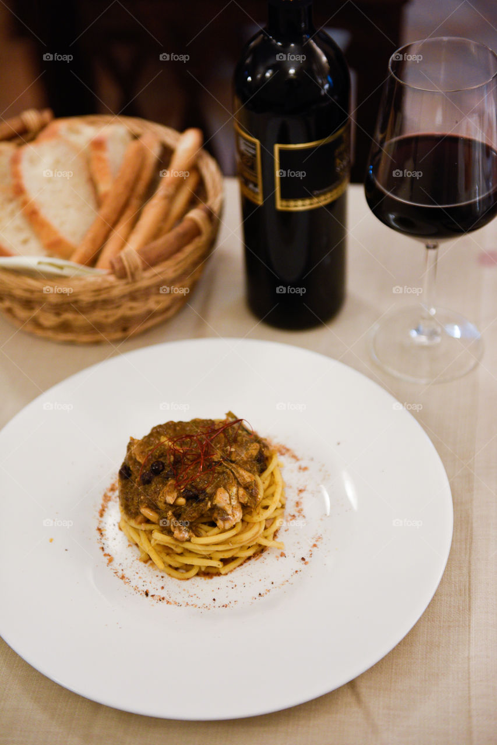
Input: What is the depth value of the breadstick at <133, 202>?
Output: approximately 33 inches
Input: Distance of the crusty bread at <55, 192> from the lens?
Output: approximately 33 inches
Input: Please report the distance between the lens and the glass base.
Output: approximately 31 inches
Input: From where this photo was taken, how far away is the surface at <220, 507>?
Output: approximately 26 inches
